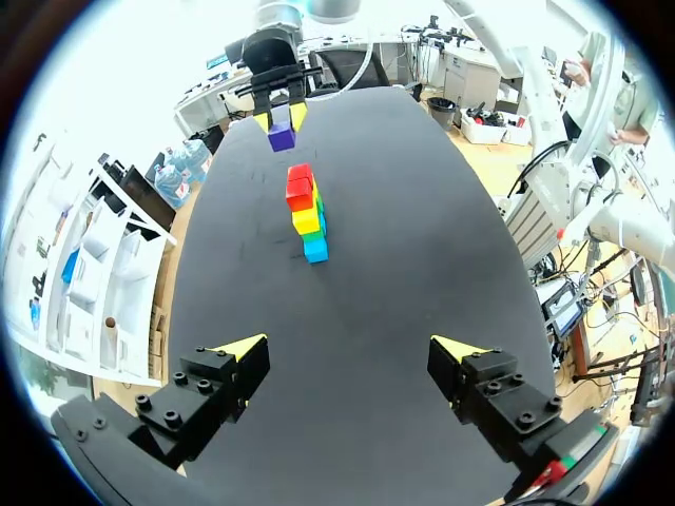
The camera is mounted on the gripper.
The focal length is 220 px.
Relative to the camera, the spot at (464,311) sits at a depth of 0.284 meters.
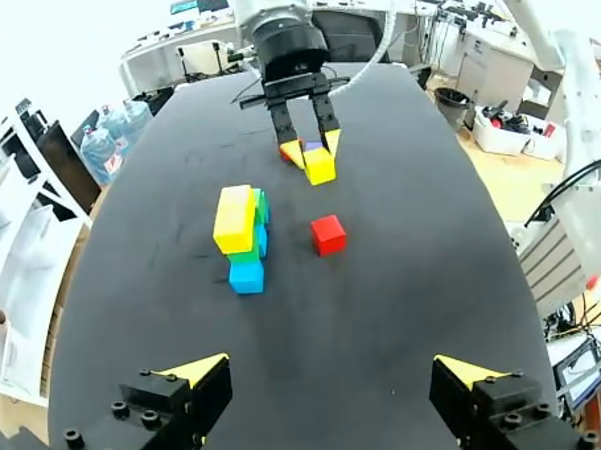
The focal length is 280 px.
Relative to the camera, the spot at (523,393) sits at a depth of 0.046 meters.
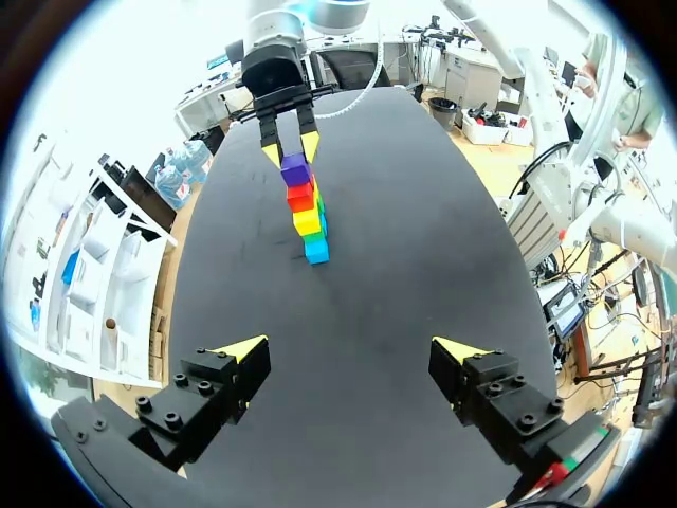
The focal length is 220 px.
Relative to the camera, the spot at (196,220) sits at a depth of 0.451 meters.
